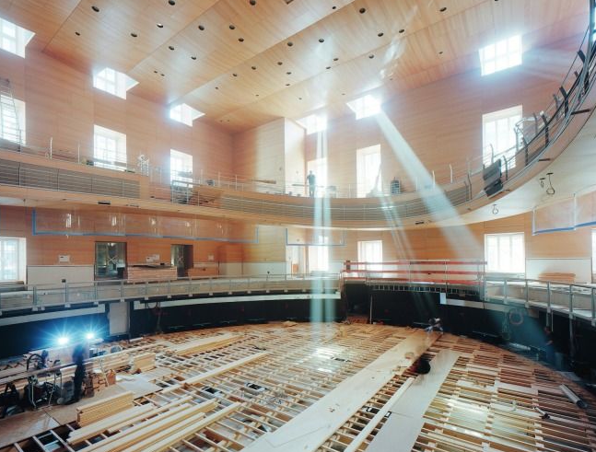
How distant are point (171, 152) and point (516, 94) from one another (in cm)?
1907

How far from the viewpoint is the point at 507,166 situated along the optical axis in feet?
34.6

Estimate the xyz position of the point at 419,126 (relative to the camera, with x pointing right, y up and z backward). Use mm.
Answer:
(7026, 5792, -18914)

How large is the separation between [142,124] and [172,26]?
22.4 ft

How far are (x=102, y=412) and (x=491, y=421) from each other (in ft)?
22.7

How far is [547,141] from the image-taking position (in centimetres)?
766

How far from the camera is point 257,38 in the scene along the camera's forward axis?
14293 mm

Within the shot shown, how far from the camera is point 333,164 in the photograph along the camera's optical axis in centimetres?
2216

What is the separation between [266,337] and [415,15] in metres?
14.3

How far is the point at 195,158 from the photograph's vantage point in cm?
2151

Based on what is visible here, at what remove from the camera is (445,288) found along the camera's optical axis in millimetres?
12445

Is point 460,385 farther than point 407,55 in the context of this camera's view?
No

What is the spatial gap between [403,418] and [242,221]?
13815 mm

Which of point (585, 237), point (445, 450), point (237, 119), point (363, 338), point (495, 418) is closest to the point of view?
point (445, 450)

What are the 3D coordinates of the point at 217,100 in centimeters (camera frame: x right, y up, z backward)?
(-504, 784, -1992)

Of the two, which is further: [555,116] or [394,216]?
[394,216]

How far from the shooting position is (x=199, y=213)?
15836 mm

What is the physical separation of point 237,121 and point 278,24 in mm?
9647

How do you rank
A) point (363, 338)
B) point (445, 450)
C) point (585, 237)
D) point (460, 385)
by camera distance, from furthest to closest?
1. point (585, 237)
2. point (363, 338)
3. point (460, 385)
4. point (445, 450)

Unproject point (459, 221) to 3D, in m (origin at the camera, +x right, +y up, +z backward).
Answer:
(7.94, 0.24, -16.25)

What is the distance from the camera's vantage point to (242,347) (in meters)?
10.6

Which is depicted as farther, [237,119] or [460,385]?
[237,119]

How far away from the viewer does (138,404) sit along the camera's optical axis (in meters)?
6.55
